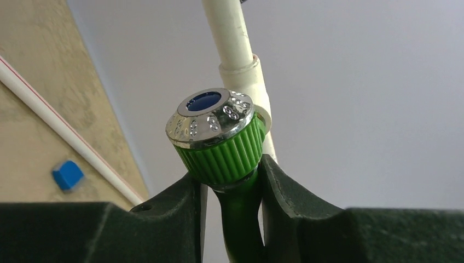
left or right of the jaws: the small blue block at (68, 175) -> Left, judging by the image.
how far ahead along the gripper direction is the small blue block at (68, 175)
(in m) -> That'd be 0.129 m.
